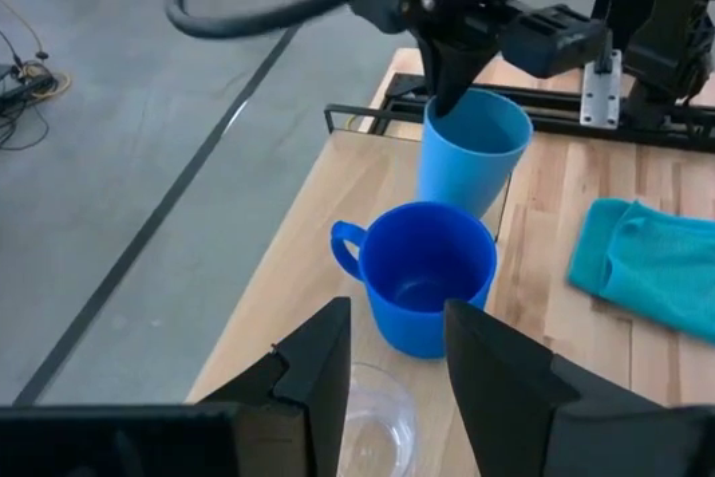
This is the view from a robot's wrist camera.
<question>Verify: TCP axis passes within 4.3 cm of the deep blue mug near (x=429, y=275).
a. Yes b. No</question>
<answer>b.</answer>
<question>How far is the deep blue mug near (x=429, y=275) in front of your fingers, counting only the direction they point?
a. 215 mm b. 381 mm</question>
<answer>a.</answer>
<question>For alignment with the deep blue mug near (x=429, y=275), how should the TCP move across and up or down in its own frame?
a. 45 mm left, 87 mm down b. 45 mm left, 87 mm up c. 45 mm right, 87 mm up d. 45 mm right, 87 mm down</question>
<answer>d.</answer>
